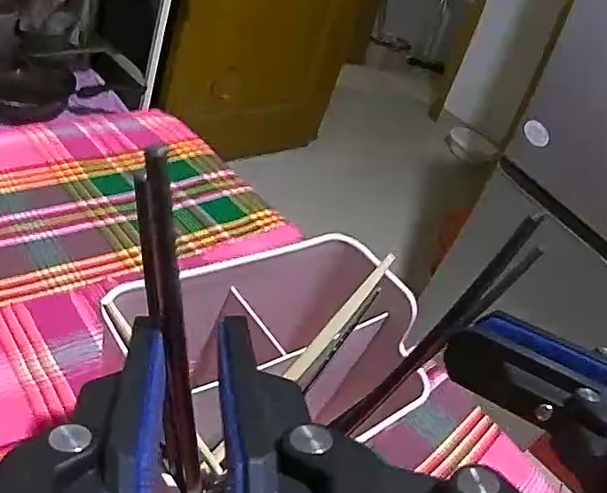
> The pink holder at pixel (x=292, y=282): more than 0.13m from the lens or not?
yep
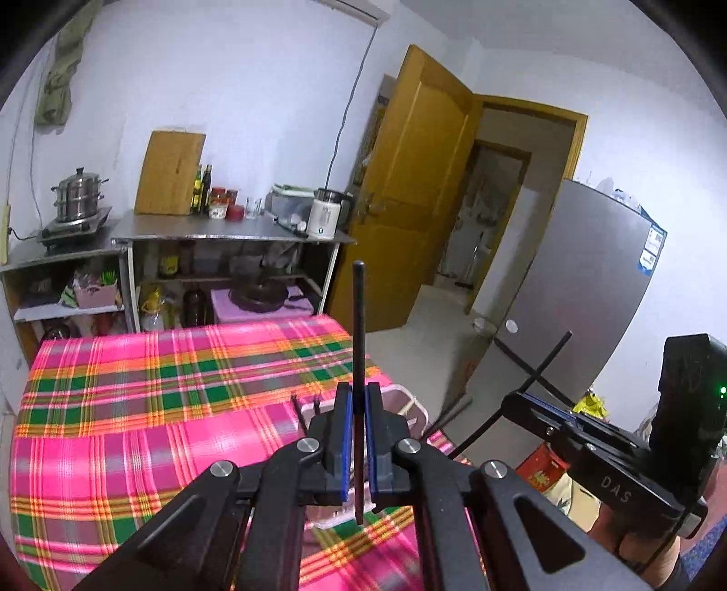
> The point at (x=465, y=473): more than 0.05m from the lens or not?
yep
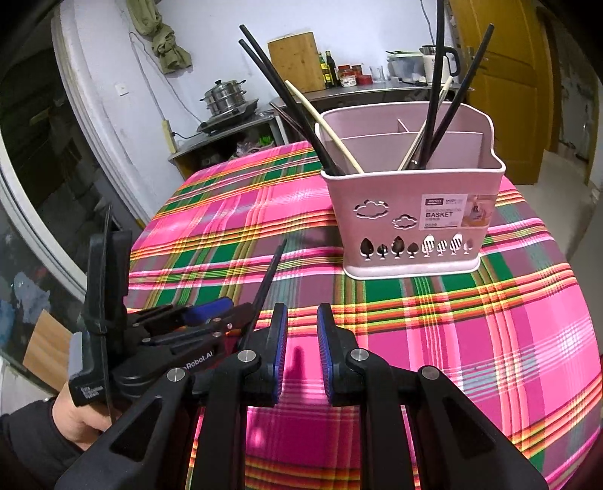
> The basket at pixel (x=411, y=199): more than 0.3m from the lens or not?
nope
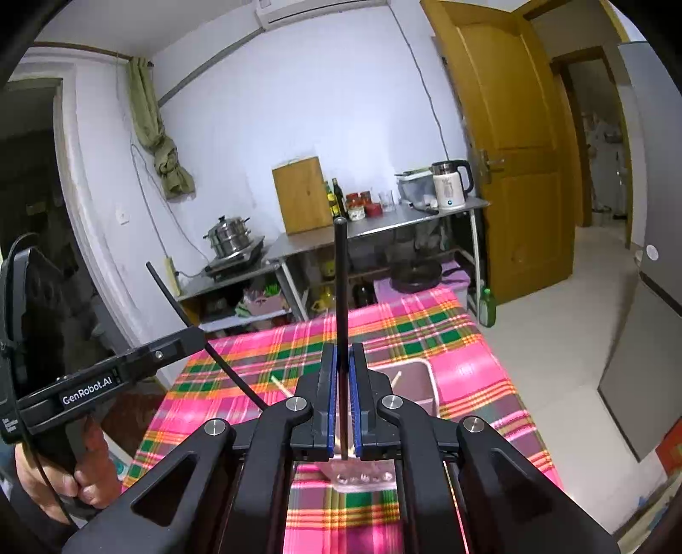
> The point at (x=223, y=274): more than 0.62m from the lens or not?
yep
